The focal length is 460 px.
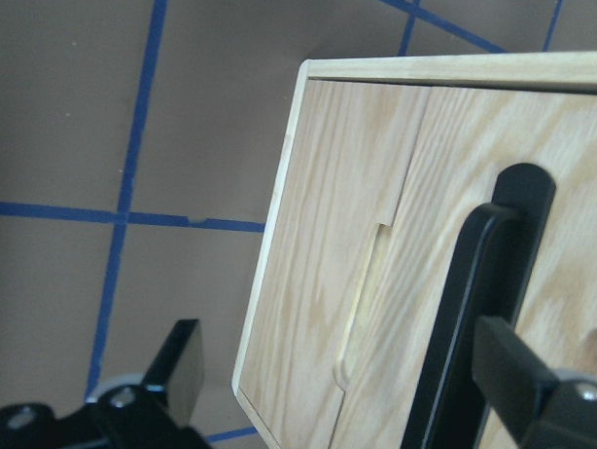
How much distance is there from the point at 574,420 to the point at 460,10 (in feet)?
1.590

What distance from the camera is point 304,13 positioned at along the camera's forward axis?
38.9cm

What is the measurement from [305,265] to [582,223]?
213 mm

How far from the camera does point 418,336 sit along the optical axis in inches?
10.08

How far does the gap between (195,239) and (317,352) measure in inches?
5.71

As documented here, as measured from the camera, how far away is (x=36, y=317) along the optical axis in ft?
1.158

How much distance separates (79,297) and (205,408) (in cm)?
17.9

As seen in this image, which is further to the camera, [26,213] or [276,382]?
[276,382]

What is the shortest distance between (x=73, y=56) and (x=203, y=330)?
0.255 metres

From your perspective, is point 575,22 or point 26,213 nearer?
point 26,213

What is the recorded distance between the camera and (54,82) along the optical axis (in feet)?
1.027

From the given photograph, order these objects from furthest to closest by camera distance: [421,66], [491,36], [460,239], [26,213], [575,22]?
[575,22]
[491,36]
[26,213]
[421,66]
[460,239]

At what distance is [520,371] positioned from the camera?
11.3 cm

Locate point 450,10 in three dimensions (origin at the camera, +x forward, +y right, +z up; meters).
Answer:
(0.472, 0.159, 0.224)

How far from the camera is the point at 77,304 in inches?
14.39

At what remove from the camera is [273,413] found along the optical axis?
39.2 centimetres

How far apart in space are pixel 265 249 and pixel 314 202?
86mm

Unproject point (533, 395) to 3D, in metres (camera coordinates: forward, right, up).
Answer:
(0.108, 0.056, -0.041)

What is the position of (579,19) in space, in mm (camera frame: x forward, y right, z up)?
(587, 370, 268)

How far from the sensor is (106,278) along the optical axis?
1.218ft

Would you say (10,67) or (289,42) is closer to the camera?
(10,67)

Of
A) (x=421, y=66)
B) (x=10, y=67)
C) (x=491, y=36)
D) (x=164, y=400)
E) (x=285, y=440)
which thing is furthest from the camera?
(x=491, y=36)

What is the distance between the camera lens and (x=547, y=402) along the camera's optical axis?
10.3 centimetres
